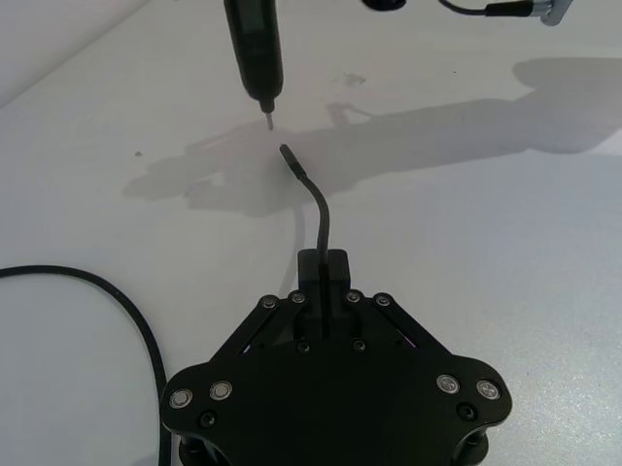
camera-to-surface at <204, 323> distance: 9.6 in.
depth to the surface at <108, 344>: 9.5 in.
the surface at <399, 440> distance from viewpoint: 3.5 in.
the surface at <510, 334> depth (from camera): 9.0 in.
